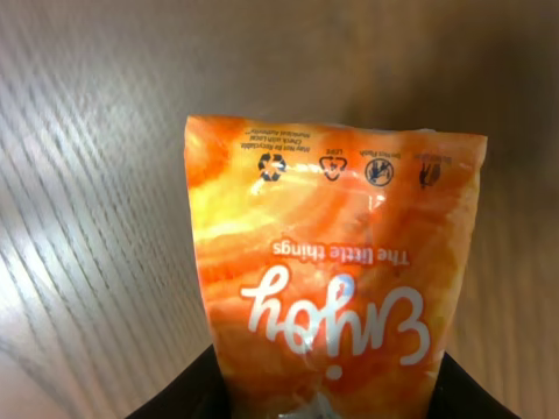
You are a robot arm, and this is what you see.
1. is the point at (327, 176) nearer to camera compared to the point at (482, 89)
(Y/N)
Y
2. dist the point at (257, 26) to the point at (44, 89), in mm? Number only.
92
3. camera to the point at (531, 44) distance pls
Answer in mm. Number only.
164
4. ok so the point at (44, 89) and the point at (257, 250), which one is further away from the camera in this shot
point at (44, 89)
